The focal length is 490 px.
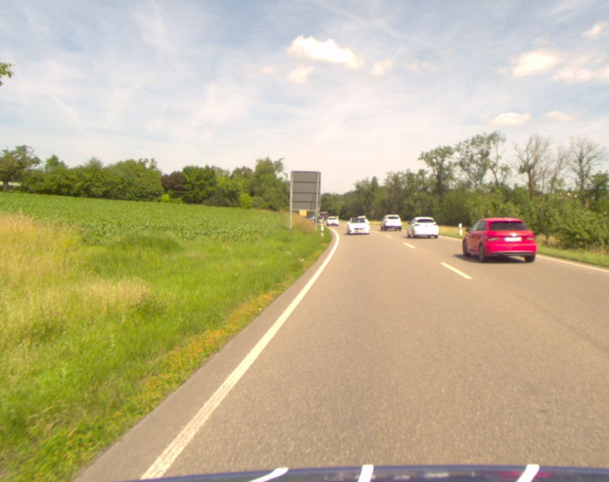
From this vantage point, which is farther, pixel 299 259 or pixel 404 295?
pixel 299 259

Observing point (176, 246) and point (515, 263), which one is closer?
point (515, 263)

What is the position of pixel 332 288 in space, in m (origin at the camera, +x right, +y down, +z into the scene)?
(0.75, 1.10, 11.54)

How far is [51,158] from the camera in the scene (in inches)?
3306

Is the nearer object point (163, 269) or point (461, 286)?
point (461, 286)

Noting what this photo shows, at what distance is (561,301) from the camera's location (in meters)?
8.60

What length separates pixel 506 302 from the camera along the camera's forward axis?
8750 millimetres

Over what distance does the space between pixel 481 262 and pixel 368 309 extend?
810cm

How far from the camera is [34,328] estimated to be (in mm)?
7587

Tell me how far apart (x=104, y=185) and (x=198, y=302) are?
80.6m

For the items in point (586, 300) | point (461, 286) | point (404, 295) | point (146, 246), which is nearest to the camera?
point (586, 300)

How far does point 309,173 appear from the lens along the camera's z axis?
4103 centimetres

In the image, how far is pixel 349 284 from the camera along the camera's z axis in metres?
12.2

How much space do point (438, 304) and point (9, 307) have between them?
714 cm

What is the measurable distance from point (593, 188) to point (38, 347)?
84.1 meters

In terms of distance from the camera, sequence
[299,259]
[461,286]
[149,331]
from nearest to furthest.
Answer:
[149,331], [461,286], [299,259]

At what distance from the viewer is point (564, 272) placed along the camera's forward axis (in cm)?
1286

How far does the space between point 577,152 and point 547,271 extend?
73237 mm

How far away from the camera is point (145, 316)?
8.18 m

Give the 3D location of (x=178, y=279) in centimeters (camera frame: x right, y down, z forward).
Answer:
(-312, 99, 1325)

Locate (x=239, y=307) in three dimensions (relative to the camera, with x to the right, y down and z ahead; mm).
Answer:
(-1135, 1253, 9679)

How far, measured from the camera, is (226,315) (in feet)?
29.8

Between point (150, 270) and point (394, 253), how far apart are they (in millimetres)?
10589
